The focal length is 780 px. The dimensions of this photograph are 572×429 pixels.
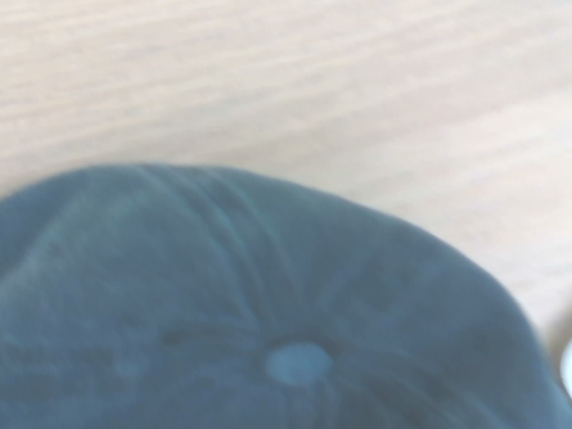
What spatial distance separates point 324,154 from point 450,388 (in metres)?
0.089

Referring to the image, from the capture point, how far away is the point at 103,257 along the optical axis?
18.9 centimetres

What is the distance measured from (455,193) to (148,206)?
10.3 centimetres

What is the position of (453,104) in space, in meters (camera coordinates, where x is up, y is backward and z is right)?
(0.035, -0.251, 0.053)

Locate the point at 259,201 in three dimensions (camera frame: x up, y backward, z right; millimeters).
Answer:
(3, -197, -7)

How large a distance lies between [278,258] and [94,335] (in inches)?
1.87

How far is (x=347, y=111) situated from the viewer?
9.78 inches

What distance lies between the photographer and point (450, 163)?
248mm

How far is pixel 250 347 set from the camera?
19.0cm

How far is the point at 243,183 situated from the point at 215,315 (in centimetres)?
3.5

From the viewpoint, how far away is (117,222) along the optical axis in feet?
0.632

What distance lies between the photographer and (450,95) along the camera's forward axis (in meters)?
0.252

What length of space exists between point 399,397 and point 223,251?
54 millimetres

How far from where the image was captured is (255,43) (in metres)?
0.249

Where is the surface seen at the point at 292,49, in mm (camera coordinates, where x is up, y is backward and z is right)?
(53, -250, 2)

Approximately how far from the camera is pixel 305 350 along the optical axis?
0.628ft

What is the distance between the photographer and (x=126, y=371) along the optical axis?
0.184 meters

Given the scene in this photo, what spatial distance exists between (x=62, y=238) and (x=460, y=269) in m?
0.099

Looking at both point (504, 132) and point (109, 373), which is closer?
point (109, 373)
